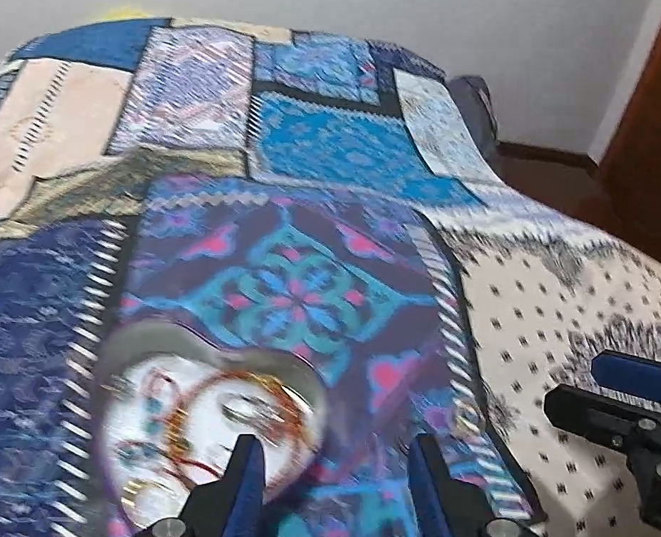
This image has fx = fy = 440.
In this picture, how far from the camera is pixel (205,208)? Close to 28.0 cm.
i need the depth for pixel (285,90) Depth: 58.7 cm.
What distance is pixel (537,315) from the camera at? That's 27.7 cm.
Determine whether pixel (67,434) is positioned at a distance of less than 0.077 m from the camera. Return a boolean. False
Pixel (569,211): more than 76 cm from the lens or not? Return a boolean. True
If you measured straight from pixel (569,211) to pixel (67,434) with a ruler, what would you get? roughly 188.7 cm
